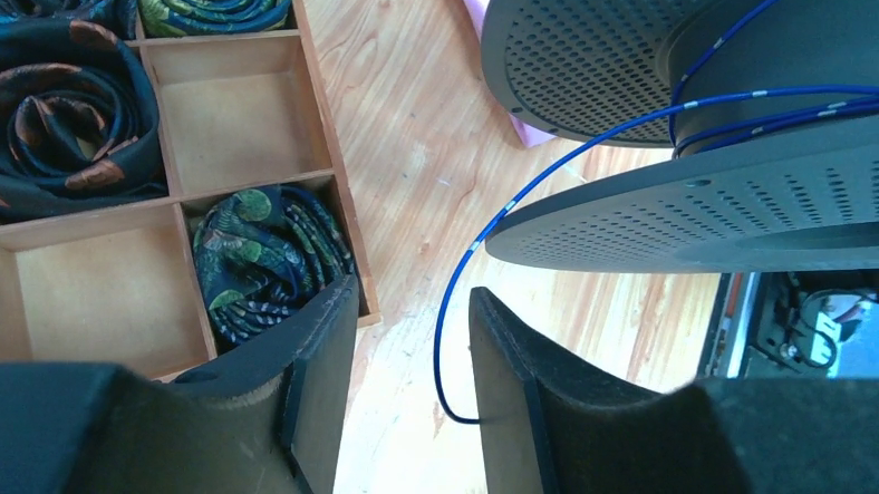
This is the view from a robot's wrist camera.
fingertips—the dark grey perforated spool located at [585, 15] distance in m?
0.093 m
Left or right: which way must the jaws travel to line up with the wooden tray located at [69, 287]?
Left
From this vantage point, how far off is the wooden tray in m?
0.255 m
